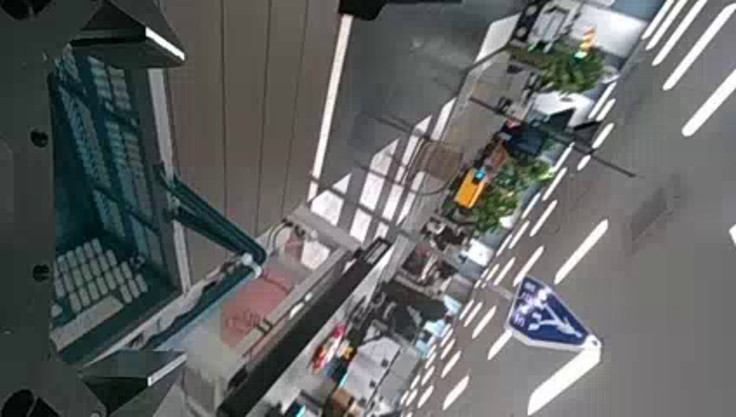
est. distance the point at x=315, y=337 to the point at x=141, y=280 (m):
1.28
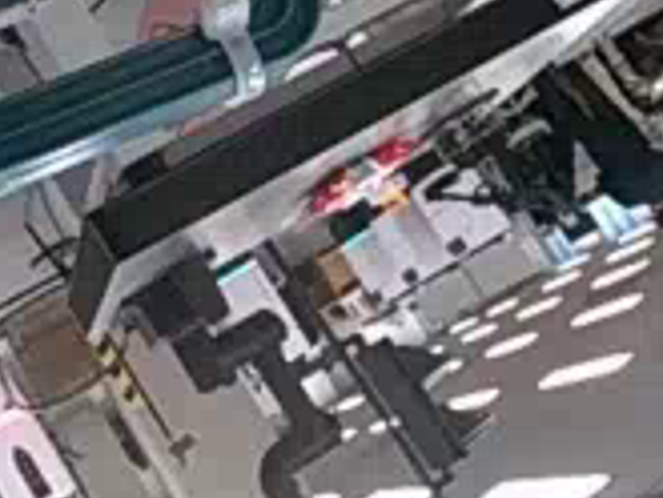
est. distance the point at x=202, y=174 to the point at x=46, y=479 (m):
4.80
